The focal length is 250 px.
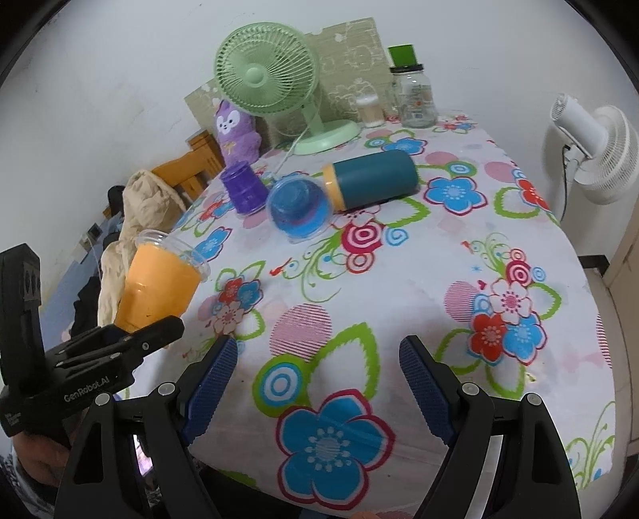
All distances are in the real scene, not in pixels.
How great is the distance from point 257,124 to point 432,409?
2.419 ft

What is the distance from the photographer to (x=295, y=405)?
16.8cm

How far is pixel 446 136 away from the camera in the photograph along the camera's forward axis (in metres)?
0.360

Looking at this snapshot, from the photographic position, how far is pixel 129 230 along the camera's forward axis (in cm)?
71.1

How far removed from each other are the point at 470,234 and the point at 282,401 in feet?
0.760

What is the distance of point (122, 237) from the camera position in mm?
707

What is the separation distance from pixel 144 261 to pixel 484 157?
1.449ft

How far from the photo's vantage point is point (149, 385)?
23.0 centimetres

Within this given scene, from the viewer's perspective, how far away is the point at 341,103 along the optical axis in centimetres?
53.0

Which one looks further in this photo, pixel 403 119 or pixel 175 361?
pixel 403 119

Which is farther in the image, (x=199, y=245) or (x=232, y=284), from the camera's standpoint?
(x=199, y=245)

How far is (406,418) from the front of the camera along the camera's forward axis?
13.5cm

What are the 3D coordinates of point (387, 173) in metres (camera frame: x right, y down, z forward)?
(0.081, -0.114, 0.257)

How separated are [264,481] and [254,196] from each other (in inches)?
14.61

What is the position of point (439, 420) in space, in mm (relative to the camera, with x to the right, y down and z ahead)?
(42, 51, 66)

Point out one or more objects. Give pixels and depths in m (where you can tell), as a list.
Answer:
- small container [370, 110]: 0.467 m
- white fan [595, 148]
- table [399, 280]: 0.210 m
- purple cup [245, 188]: 0.358 m
- purple plush toy [236, 132]: 0.551 m
- blue cup [300, 210]: 0.315 m

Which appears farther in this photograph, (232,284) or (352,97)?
(352,97)

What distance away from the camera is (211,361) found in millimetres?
89
